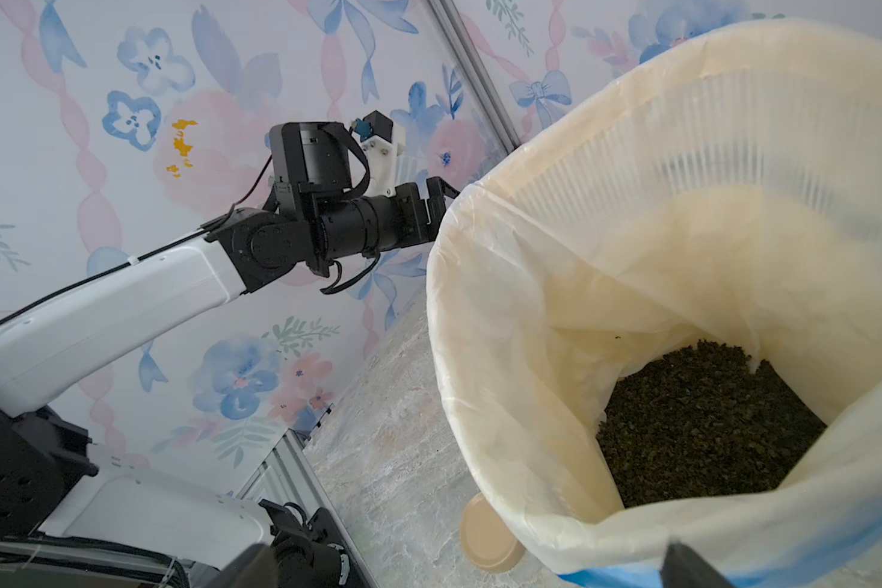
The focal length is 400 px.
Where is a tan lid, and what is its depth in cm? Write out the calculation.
Location: (489, 543)
Endpoints: (463, 511), (509, 569)
Size in the image = √((509 - 463)² + (569 - 511)²) = 74 px
Real size ≈ 8.2 cm
Depth = focal length × real size / size in the image = 400 × 8.2 / 74 = 44.3 cm
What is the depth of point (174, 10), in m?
0.51
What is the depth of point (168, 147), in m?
0.54
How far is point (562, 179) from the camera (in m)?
0.30
